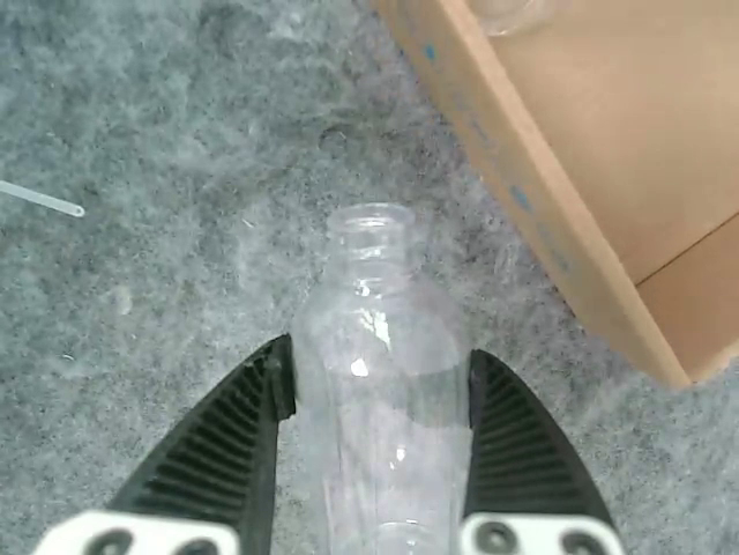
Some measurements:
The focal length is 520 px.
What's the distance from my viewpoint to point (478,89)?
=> 12.0 cm
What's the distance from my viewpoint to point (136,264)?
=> 16.9 cm
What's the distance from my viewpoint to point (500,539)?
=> 7.6 cm
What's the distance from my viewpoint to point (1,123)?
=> 15.7 cm
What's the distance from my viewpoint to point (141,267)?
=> 16.9 cm
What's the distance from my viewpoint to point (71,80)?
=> 15.6 cm
